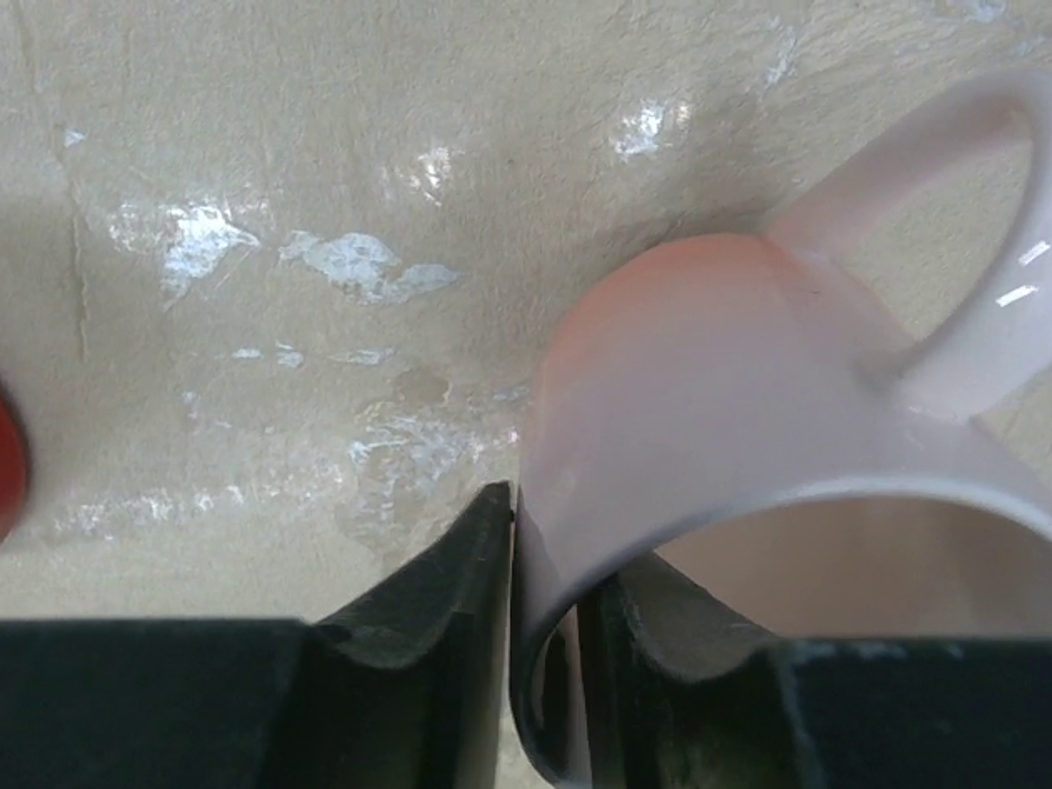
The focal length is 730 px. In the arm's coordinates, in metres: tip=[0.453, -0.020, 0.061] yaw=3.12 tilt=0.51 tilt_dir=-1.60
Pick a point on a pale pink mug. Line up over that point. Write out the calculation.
Pale pink mug: pixel (754, 441)
Spot straight below the gripper: (536, 538)
Offset right in the picture ≈ 0.025 m
Offset up in the picture ≈ 0.041 m
Picture right, in the arm's axes = (cos(yaw), sin(yaw)) = (cos(3.12), sin(3.12)) = (-1.000, 0.022)
Picture up, in the arm's axes = (-sin(yaw), cos(yaw)) = (-0.022, -1.000)
Move = offset right · picture right + offset up · picture up = 0.025 · (-1.000, 0.022) + 0.041 · (-0.022, -1.000) = (-0.026, -0.040) m
Target = tip + move = (0.453, -0.020) + (-0.026, -0.040) = (0.427, -0.060) m
Length of the move = √((-0.026)² + (-0.040)²) = 0.048 m
Already lined up (within 0.02 m)? 0.048 ≥ 0.02, so no
